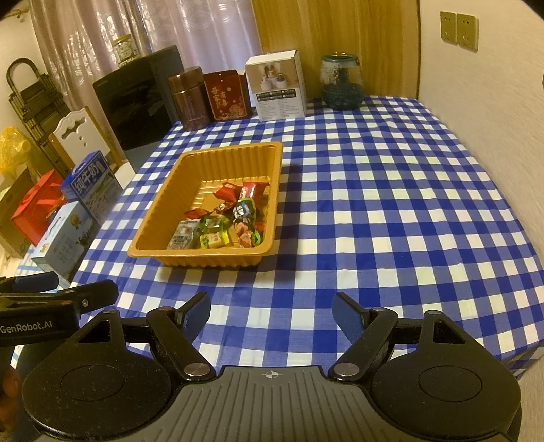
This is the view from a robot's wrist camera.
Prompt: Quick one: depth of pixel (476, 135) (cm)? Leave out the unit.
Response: 40.6

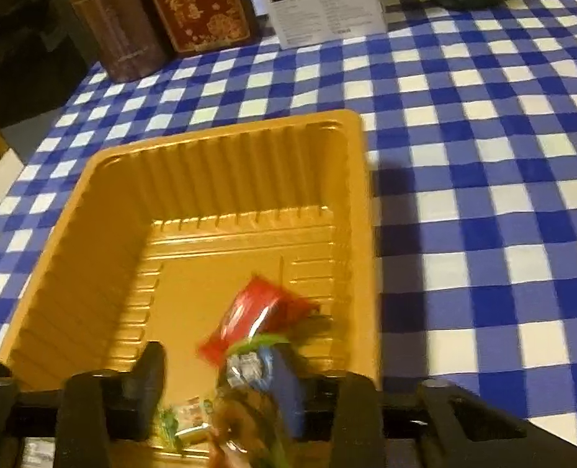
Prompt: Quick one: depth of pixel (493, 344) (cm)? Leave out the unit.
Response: 23.5

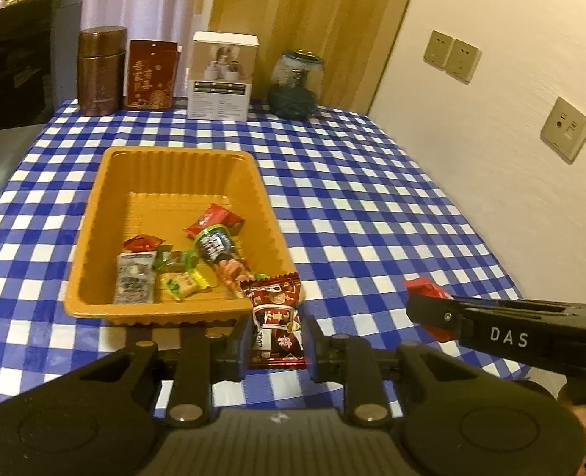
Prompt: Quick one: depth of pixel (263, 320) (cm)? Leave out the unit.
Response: 15.2

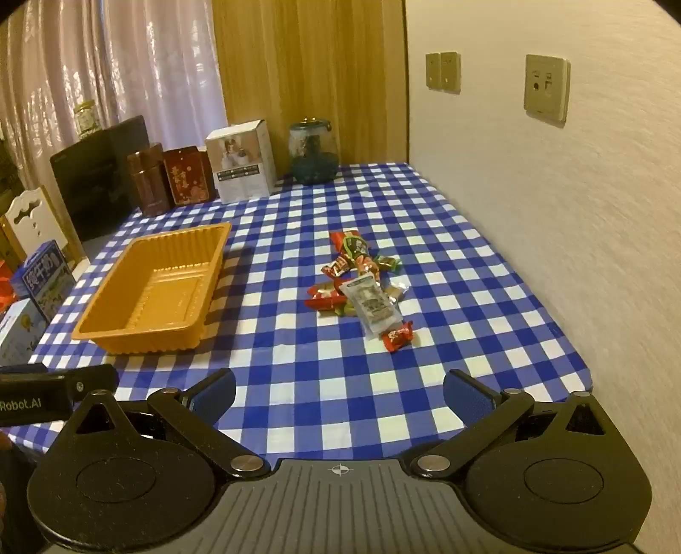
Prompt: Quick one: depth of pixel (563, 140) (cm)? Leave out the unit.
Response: 27.8

